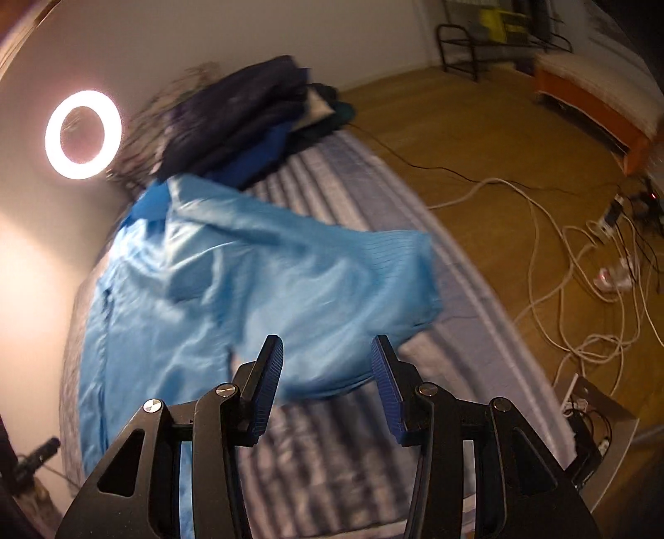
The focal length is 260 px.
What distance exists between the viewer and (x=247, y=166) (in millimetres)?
403

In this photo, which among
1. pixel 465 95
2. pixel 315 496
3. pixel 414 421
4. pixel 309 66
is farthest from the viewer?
pixel 309 66

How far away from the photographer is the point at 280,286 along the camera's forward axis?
255 millimetres

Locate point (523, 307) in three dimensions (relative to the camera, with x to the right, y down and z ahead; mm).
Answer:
(483, 75, 497)

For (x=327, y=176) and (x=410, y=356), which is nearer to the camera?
(x=410, y=356)

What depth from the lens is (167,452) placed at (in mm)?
52

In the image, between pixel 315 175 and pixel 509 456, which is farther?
pixel 315 175

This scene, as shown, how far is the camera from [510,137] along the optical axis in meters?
0.74

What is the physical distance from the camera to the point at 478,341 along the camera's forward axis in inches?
6.55

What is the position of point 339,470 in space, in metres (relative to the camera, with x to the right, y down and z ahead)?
(0.011, 0.145, 0.156)

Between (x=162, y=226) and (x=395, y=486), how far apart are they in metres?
0.56

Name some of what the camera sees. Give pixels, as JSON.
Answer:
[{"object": "orange bench", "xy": [589, 103]}, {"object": "ring light", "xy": [83, 135]}]

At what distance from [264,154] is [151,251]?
0.28 metres

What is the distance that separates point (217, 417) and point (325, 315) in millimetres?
155

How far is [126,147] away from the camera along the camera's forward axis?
2.975 ft

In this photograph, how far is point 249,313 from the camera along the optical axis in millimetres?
257

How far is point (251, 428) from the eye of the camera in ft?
0.21

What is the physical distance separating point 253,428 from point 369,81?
6.751 feet
